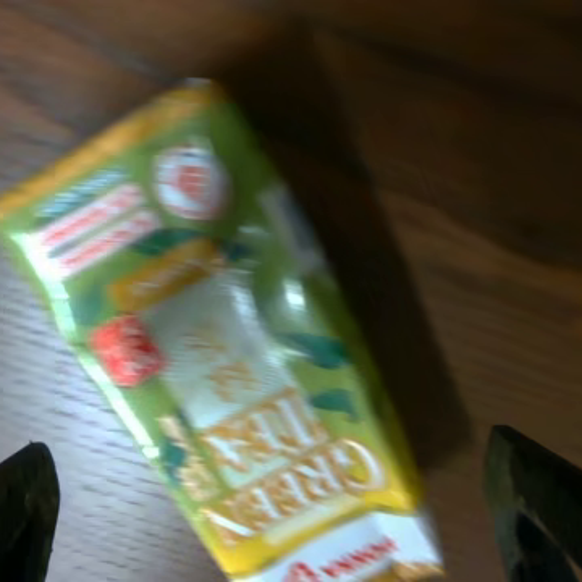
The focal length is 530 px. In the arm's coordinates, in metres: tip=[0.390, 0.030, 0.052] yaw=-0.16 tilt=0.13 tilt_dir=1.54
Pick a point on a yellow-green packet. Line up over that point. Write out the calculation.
Yellow-green packet: pixel (156, 235)
Spot straight below the gripper: (259, 399)
Error right in the picture: about -0.021 m
Error up in the picture: about 0.039 m
Picture right, in the arm's axes = (cos(yaw), sin(yaw)) = (cos(-0.16), sin(-0.16)) = (0.987, -0.159)
Picture up, in the arm's axes = (-sin(yaw), cos(yaw)) = (0.159, 0.987)
Move = error right * picture right + error up * picture up = -0.021 * (0.987, -0.159) + 0.039 * (0.159, 0.987) = (-0.015, 0.042) m
Target = tip + move = (0.390, 0.030) + (-0.015, 0.042) = (0.375, 0.072) m
Distance to move = sqrt((-0.015)^2 + 0.042^2) = 0.045 m
Lined up already (within 0.02 m)? 0.045 >= 0.02, so no
